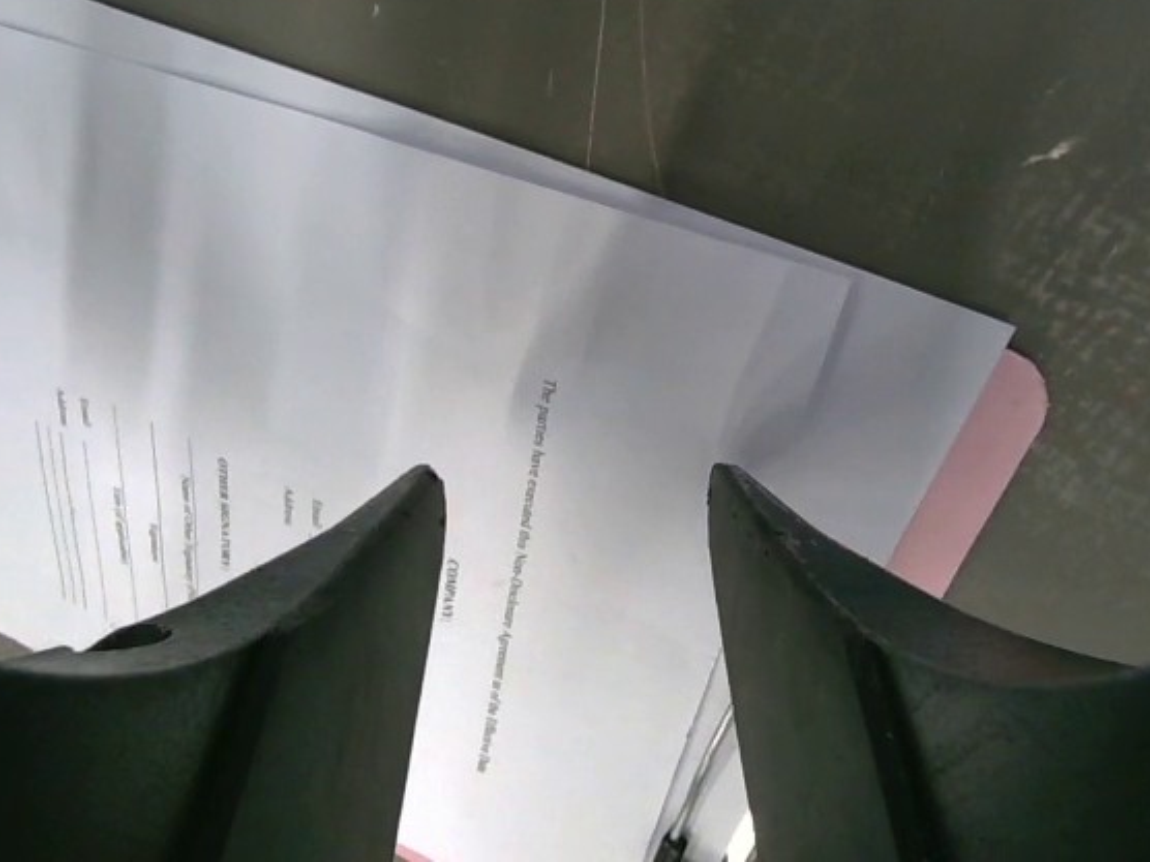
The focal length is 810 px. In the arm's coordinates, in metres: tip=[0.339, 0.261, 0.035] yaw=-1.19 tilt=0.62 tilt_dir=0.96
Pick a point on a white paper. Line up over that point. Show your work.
White paper: pixel (226, 309)
Where the gripper would land: (610, 440)
Error right in the picture ~ -0.097 m
Error up in the picture ~ 0.017 m
Picture right, in the arm's axes = (cos(yaw), sin(yaw)) = (cos(-1.19), sin(-1.19)) = (0.372, -0.928)
Picture up, in the arm's axes = (-sin(yaw), cos(yaw)) = (0.928, 0.372)
Move = error right * picture right + error up * picture up = -0.097 * (0.372, -0.928) + 0.017 * (0.928, 0.372) = (-0.020, 0.096) m
Goal = tip + move = (0.339, 0.261) + (-0.020, 0.096) = (0.319, 0.357) m
Distance to move = sqrt((-0.020)**2 + 0.096**2) = 0.098 m
Lined up before moving (within 0.02 m)? 0.098 >= 0.02, so no
